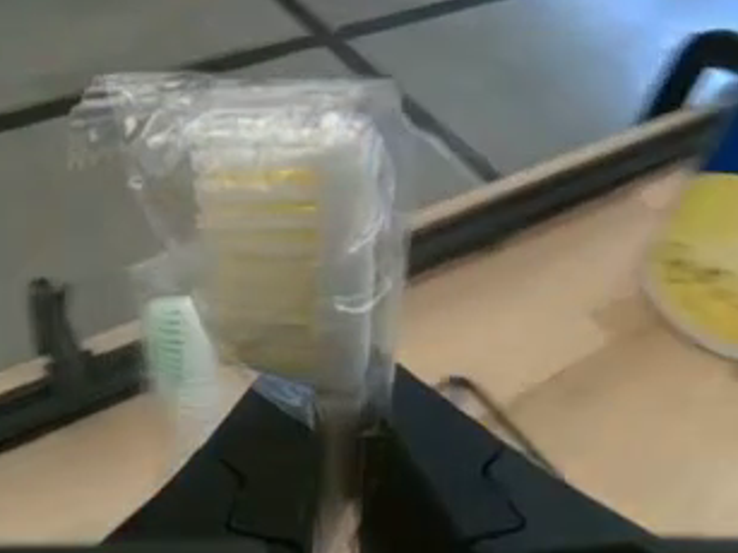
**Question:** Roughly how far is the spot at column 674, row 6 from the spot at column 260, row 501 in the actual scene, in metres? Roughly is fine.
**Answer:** 3.13 m

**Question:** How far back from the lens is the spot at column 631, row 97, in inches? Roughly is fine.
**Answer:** 94 in

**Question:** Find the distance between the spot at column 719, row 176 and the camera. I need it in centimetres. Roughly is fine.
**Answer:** 44 cm

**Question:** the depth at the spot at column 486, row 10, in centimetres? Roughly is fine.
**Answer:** 264 cm

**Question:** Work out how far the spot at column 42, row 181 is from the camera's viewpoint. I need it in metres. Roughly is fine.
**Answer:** 1.73 m

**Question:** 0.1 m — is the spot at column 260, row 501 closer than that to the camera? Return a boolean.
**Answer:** true

